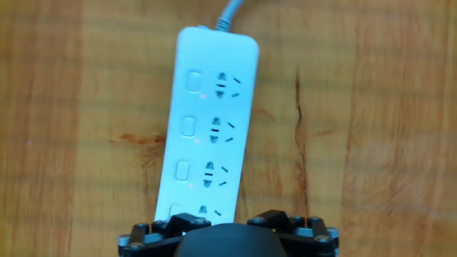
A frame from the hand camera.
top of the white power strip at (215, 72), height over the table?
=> 1.2 inches
